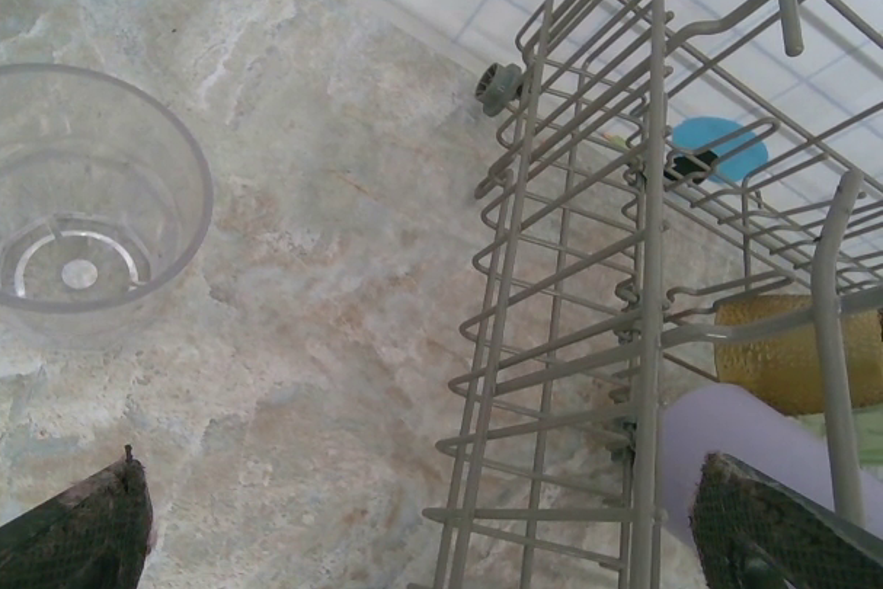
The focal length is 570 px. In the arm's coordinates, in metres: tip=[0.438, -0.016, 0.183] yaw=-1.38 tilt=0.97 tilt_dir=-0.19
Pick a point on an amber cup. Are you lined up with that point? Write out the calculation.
Amber cup: pixel (796, 355)
Where the gripper would land if it went straight down: (224, 515)
Gap right in the picture ≈ 0.263 m
Gap up in the picture ≈ 0.076 m
Picture right, in the arm's axes = (cos(yaw), sin(yaw)) = (cos(-1.38), sin(-1.38)) = (0.190, -0.982)
Picture up, in the arm's axes = (-sin(yaw), cos(yaw)) = (0.982, 0.190)
Move = gap right × picture right + gap up × picture up = 0.263 × (0.190, -0.982) + 0.076 × (0.982, 0.190) = (0.125, -0.244) m
New position = tip + move = (0.438, -0.016) + (0.125, -0.244) = (0.563, -0.260) m
Length of the move = √(0.125² + (-0.244)²) = 0.274 m
Lined up (within 0.02 m)? 0.274 ≥ 0.02, so no
